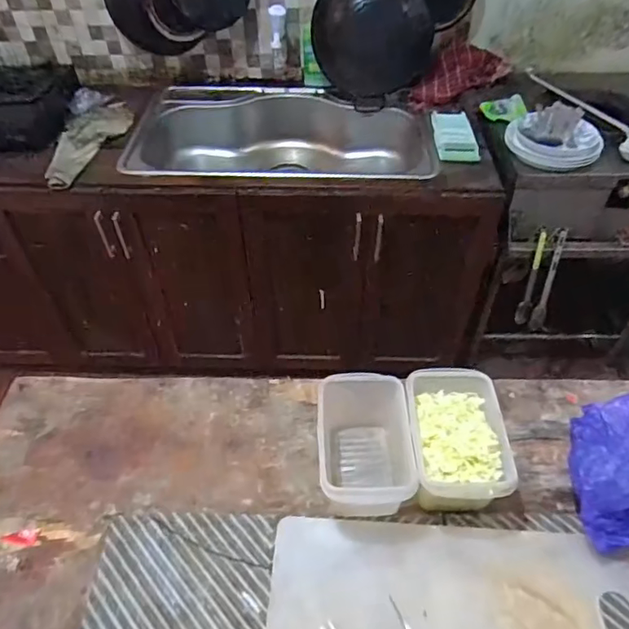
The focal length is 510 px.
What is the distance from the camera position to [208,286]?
160.3 cm

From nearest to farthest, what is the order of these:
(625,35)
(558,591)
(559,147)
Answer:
(558,591), (559,147), (625,35)

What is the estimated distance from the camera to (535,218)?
1337 mm

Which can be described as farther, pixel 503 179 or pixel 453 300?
pixel 453 300

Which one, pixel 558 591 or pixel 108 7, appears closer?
pixel 558 591

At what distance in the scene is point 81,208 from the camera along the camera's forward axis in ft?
4.49

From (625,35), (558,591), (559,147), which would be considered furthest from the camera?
(625,35)

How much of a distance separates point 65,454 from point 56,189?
819 millimetres

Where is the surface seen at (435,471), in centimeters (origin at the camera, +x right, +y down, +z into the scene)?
(13.5, 17.5, 57.5)

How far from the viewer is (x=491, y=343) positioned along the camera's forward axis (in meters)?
1.89

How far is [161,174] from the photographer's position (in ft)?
4.57

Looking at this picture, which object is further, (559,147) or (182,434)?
(559,147)

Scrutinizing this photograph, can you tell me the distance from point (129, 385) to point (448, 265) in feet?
3.25

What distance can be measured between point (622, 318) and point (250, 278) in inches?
48.19

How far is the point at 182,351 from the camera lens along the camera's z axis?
1.73 m

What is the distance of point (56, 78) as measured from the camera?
5.307 ft

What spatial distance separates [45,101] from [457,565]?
5.532 ft

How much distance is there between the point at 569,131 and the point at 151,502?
1.25m

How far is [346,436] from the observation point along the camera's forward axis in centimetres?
69.2

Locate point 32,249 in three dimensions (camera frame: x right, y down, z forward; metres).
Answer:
(-0.826, -0.190, 1.510)

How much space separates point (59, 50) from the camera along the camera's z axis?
1.61 meters

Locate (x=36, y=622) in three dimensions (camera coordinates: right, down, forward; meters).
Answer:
(-0.299, 0.331, 0.552)

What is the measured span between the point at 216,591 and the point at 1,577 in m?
0.25
